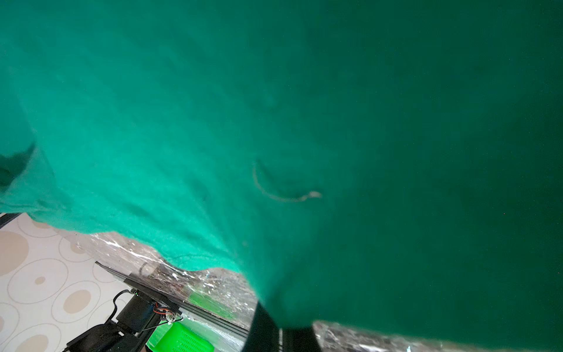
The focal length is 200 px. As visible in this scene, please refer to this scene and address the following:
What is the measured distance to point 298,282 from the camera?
4.09 inches

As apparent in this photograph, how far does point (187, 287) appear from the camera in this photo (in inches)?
9.61

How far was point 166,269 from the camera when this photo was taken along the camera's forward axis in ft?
0.72

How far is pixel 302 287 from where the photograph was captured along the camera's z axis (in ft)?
0.34

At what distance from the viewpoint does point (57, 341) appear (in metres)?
0.55

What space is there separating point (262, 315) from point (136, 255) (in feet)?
0.84

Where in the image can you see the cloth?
[274,122]

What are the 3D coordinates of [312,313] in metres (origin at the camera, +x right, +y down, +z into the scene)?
(0.017, 0.067, 0.103)

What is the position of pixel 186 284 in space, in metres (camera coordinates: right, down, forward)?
(-0.112, 0.121, 0.234)

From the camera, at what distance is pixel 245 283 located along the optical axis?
0.13 meters

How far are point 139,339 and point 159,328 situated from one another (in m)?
0.41

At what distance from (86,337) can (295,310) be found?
22.29 inches

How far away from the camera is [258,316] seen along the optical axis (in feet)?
0.22

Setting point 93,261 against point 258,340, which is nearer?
point 258,340

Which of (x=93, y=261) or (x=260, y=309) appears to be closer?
(x=260, y=309)

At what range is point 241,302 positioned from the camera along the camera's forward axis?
0.546ft

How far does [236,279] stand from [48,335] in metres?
0.81
